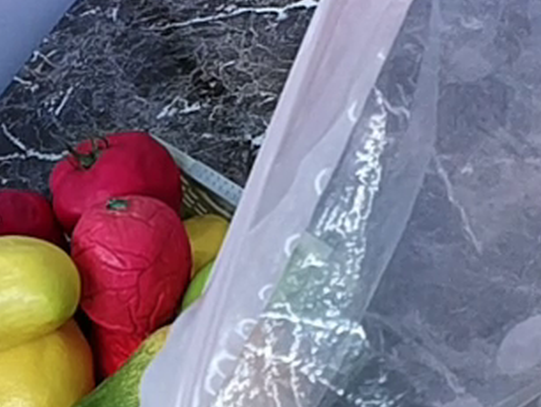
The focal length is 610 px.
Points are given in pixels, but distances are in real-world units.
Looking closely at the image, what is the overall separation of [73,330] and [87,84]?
0.38 metres

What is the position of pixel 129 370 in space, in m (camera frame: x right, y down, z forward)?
(-0.057, 0.069, 0.239)

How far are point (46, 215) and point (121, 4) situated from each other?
42.8 cm

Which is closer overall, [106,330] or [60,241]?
[106,330]

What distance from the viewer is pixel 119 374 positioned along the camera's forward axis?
0.25m

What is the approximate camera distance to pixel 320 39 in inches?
3.93

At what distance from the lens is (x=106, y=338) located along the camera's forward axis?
31.0cm

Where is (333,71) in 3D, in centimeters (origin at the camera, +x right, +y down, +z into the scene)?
(1.1, -2.3, 10.3)

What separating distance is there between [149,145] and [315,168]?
0.25 metres

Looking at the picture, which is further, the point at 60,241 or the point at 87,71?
the point at 87,71

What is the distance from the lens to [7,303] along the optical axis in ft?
0.83

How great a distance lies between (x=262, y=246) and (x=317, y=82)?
0.097 feet

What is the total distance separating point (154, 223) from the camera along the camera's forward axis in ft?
0.95

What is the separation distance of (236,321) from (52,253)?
19.3 cm

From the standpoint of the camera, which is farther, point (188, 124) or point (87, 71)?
point (87, 71)

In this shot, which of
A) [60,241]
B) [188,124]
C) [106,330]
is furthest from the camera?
[188,124]

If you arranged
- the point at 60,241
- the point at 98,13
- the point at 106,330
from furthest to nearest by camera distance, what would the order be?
the point at 98,13 > the point at 60,241 > the point at 106,330

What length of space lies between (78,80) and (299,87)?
1.891 feet

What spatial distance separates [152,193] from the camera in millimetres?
333

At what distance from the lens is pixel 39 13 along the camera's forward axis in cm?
74.4

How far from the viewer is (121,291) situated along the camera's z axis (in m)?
0.28

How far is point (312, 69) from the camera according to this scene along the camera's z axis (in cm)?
10.2

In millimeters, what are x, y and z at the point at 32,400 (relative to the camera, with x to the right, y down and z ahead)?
(-115, 97, 270)
